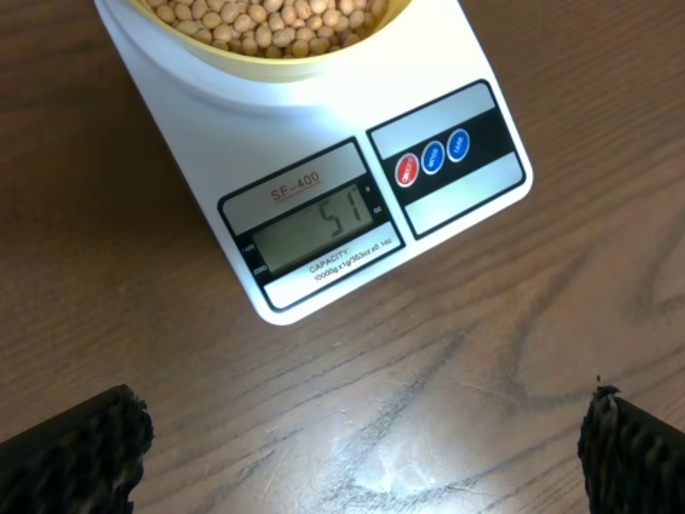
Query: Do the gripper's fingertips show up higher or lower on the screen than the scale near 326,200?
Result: Lower.
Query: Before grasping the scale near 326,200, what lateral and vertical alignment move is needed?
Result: Left by 20 mm and up by 4 mm.
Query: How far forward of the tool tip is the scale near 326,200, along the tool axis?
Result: 125 mm.
